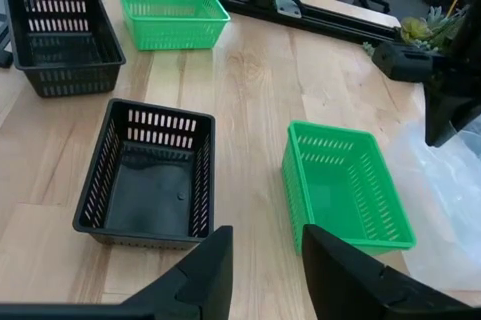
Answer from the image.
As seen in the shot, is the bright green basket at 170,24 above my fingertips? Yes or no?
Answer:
Yes.
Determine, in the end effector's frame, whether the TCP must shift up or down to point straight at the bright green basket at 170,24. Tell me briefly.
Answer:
The gripper should go up.
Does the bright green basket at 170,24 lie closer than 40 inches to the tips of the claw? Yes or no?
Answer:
yes
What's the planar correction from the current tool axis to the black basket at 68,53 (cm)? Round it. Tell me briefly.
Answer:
Shift 24 centimeters left and 6 centimeters up.
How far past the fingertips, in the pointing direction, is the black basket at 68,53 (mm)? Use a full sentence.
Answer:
Along the tool axis, the black basket at 68,53 sits beyond the tool tip by 368 millimeters.
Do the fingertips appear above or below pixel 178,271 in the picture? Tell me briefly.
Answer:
The fingertips appear above pixel 178,271 in the picture.
